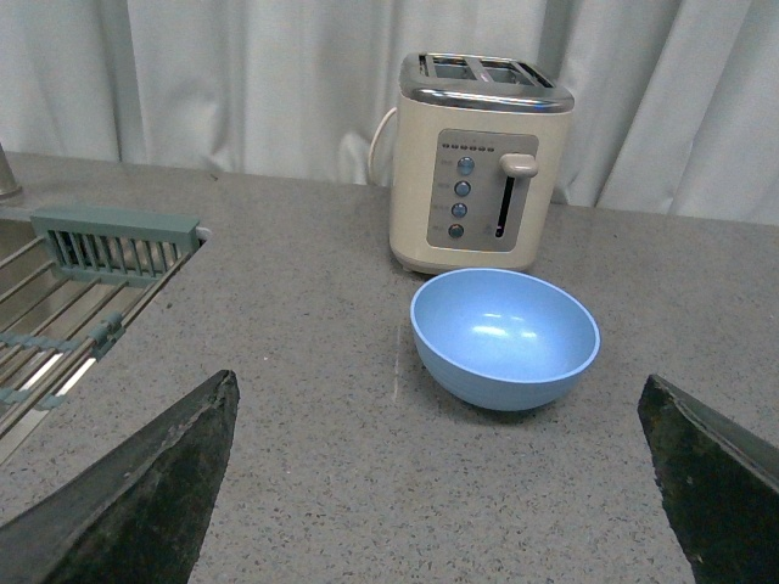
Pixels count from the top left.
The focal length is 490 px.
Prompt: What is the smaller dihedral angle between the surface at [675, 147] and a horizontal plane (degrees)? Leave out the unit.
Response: 84

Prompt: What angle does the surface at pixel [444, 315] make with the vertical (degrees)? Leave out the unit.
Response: 29

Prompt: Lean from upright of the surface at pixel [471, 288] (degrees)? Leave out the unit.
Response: 16

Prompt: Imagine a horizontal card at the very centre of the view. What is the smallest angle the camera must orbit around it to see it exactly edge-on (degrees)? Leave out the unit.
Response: 32

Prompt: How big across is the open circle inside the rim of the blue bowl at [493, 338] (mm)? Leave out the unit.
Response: 136

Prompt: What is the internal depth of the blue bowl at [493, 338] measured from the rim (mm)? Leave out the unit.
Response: 52

